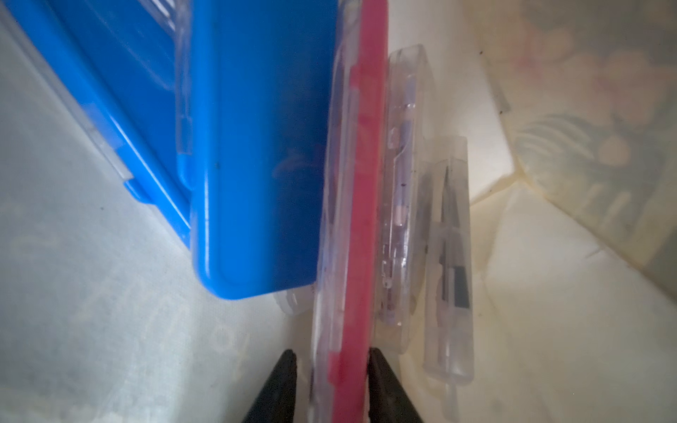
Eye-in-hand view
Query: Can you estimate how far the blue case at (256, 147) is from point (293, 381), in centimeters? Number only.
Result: 7.6
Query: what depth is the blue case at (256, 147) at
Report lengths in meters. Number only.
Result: 0.075
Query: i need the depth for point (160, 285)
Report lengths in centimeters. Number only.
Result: 9.1
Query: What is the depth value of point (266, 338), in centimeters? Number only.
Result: 11.4
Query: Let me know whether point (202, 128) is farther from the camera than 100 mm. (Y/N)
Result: N.
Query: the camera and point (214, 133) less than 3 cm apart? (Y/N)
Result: N.
